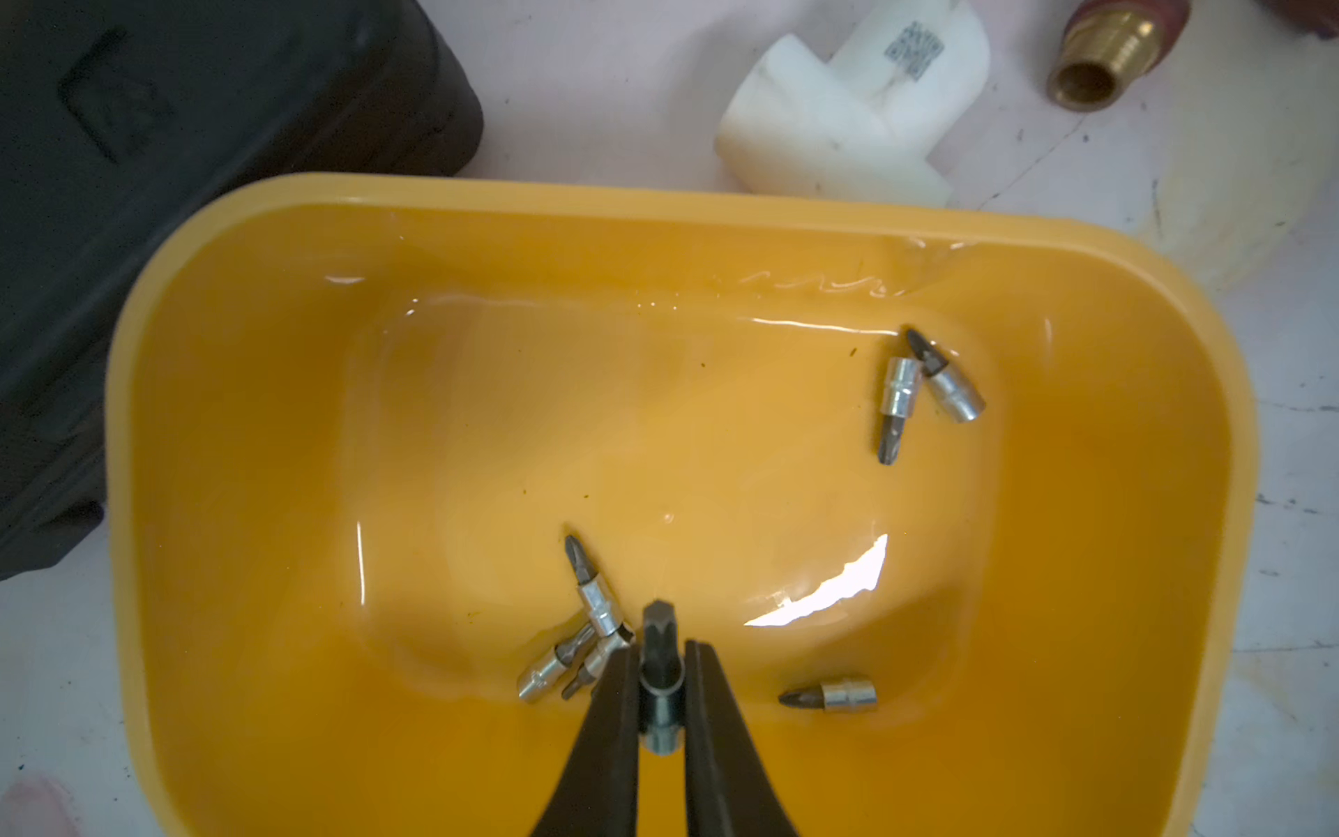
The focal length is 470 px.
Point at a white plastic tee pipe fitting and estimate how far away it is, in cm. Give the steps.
Location: (834, 129)
Endpoints: (739, 88), (969, 104)
Span in the image = sqrt((969 - 739)^2 + (104 - 88)^2) = 231 px
Real span: about 6.2 cm
Depth = focal length * real span / span in the image = 470 * 6.2 / 231 = 12.6 cm
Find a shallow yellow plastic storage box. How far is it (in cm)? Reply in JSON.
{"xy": [425, 373], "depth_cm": 15.9}
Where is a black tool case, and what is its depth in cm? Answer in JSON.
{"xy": [164, 100], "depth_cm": 9.6}
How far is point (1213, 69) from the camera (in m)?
0.151
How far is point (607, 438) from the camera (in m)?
0.162
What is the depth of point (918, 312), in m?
0.151
